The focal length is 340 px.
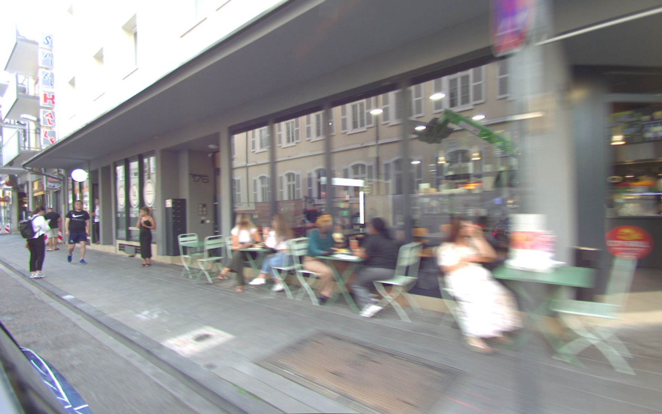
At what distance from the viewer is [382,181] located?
1219cm

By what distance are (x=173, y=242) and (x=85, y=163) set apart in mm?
7964

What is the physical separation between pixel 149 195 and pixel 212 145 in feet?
9.48

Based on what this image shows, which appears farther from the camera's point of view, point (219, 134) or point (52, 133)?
point (52, 133)

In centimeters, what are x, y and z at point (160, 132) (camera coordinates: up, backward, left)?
(192, -929, 445)

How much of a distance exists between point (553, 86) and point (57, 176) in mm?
22198

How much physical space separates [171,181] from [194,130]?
227 cm

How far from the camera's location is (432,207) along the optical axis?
11.4 m

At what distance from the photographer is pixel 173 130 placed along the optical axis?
9.00m

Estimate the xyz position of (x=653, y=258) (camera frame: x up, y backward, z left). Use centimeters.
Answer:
(-87, -588, -561)

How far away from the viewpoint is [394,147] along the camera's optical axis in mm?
18015

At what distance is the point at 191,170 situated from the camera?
9731mm

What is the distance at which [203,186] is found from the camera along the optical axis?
32.7 feet

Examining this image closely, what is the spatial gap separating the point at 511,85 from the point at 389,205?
9620 millimetres

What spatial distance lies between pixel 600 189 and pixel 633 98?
1.19 metres

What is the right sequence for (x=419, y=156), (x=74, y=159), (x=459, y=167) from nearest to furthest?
(x=74, y=159)
(x=459, y=167)
(x=419, y=156)

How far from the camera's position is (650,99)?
4.30 meters

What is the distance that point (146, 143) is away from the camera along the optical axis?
400 inches

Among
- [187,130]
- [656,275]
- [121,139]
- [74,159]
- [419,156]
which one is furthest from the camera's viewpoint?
[419,156]

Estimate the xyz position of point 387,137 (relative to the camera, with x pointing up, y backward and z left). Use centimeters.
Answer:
(354, -1821, -326)

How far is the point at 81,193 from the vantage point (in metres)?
14.8

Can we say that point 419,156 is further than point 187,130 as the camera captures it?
Yes
